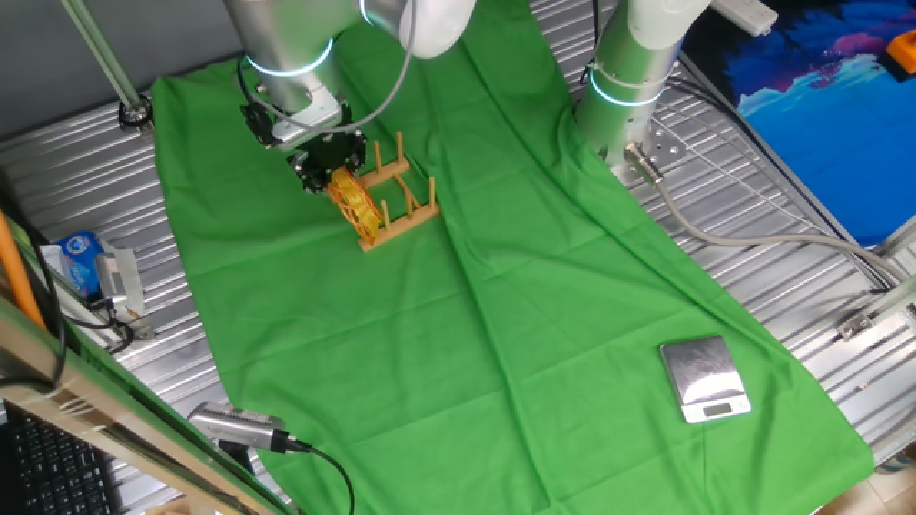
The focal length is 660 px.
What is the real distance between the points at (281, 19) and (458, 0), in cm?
18.0
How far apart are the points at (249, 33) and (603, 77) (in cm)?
59.1
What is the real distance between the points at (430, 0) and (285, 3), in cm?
14.3
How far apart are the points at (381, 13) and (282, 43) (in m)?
0.109
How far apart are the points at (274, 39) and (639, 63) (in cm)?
56.6
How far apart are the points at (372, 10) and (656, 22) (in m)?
0.439
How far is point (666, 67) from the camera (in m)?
1.027
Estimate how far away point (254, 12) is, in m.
0.652
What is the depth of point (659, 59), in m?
0.995
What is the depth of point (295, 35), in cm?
69.0
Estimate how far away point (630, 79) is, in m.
1.031
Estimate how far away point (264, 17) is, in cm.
65.8
